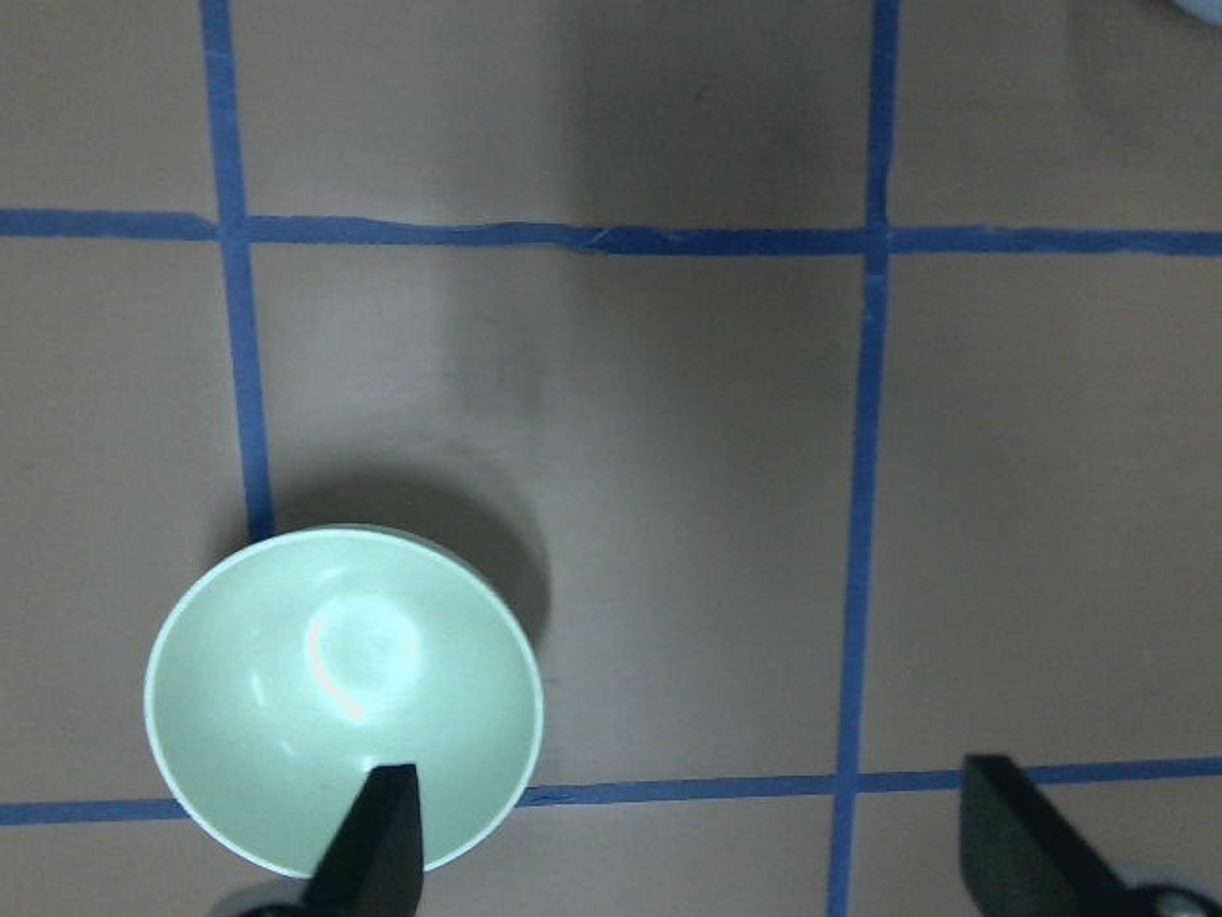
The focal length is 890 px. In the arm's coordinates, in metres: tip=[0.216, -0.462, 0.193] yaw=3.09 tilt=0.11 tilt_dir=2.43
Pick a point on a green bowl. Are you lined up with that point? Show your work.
Green bowl: pixel (329, 654)
Spot straight below the gripper: (604, 513)
Gap right in the picture ≈ -0.112 m
Gap up in the picture ≈ -0.052 m
Picture right, in the arm's axes = (cos(yaw), sin(yaw)) = (cos(3.09), sin(3.09)) = (-0.999, 0.052)
Picture up, in the arm's axes = (-sin(yaw), cos(yaw)) = (-0.052, -0.999)
Move = gap right × picture right + gap up × picture up = -0.112 × (-0.999, 0.052) + (-0.052) × (-0.052, -0.999) = (0.115, 0.046) m
Goal = tip + move = (0.216, -0.462) + (0.115, 0.046) = (0.331, -0.416) m
Distance to move = √(0.115² + 0.046²) = 0.124 m
Lined up (within 0.02 m)? 0.124 ≥ 0.02, so no
